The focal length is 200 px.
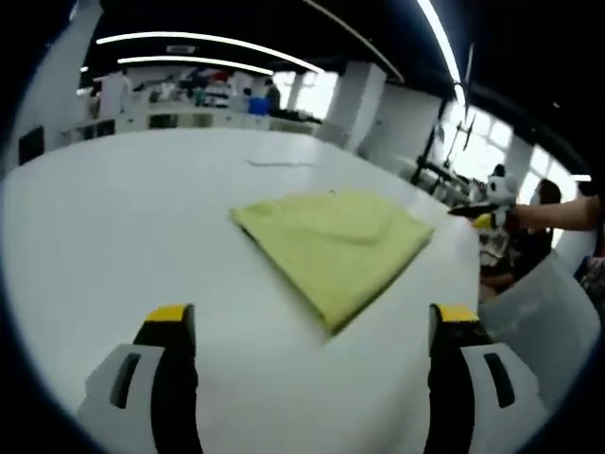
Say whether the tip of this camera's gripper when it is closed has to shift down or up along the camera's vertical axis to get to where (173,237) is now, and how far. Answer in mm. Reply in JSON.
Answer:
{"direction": "up", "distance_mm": 32}

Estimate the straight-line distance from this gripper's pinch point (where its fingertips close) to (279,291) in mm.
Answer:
68

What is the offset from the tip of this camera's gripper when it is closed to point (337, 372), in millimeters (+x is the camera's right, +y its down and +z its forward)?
(23, 68, 1)

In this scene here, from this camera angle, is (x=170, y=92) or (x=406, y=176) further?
(x=170, y=92)

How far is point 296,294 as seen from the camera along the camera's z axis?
0.187 metres

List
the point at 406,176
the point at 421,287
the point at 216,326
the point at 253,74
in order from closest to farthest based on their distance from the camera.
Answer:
the point at 216,326 → the point at 421,287 → the point at 406,176 → the point at 253,74

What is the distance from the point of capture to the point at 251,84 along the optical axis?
487.4 cm

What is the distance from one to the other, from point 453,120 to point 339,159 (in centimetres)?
447.2

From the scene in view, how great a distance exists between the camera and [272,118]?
7.820 ft

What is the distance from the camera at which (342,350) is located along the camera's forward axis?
144mm

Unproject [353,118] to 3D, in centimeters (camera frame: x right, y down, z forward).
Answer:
(92.2, -225.5, 391.9)

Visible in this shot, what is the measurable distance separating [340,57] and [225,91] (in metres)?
3.349

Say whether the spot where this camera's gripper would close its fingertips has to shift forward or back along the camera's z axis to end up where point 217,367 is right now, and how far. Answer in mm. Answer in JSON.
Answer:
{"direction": "back", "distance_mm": 21}

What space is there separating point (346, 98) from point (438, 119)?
12.381 ft

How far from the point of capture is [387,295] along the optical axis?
214 millimetres

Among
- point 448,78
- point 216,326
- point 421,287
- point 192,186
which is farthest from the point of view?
point 448,78

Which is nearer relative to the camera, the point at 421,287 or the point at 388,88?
the point at 421,287

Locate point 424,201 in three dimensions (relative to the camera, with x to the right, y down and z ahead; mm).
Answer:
(429, -76, 668)

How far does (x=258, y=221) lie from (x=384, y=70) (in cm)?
519.8

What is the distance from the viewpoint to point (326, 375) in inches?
4.75

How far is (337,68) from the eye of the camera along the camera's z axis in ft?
13.533

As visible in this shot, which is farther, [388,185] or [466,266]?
[388,185]

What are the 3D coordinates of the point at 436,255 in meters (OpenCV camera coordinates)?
(0.243, 0.065, 0.331)

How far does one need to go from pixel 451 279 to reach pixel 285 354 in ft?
0.981

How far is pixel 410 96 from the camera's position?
382.2cm

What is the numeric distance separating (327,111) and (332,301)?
521.7 cm

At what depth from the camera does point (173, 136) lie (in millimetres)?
588
